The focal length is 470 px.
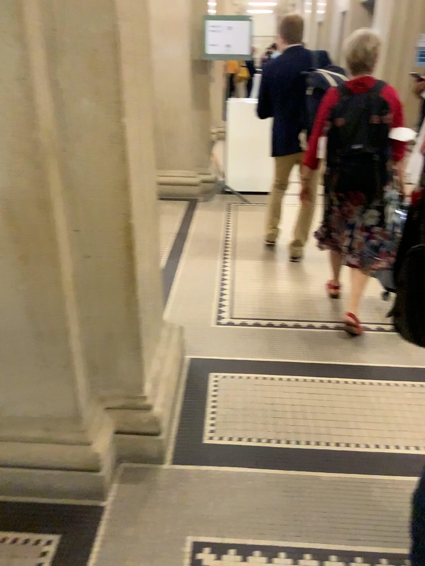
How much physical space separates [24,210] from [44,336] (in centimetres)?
42

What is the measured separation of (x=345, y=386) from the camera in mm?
2307

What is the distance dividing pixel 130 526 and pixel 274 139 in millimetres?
2696

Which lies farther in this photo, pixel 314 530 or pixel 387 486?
pixel 387 486

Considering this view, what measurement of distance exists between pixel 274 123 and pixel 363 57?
1.07m

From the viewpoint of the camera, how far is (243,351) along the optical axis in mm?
2570

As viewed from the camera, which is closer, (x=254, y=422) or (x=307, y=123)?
(x=254, y=422)

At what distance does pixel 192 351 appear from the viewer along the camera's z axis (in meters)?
2.57

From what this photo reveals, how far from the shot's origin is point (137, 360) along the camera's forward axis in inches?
69.7

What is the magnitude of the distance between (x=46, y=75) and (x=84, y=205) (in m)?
0.39

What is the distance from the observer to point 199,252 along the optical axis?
3879mm

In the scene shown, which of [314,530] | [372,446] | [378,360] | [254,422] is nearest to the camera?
[314,530]

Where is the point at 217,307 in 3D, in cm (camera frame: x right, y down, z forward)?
(2, 17, 302)

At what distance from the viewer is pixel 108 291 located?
5.40ft

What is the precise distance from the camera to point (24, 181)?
130 centimetres

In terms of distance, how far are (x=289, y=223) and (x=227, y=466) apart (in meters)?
2.35

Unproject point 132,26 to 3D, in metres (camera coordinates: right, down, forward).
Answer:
(-0.26, -0.82, 1.51)

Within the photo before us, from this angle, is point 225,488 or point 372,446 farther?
point 372,446

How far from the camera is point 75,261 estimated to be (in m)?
1.58

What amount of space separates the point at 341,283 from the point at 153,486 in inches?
80.2

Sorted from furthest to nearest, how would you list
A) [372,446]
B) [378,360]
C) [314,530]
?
1. [378,360]
2. [372,446]
3. [314,530]

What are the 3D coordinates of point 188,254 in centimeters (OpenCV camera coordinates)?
(-21, -22, 383)

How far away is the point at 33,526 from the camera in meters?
1.61
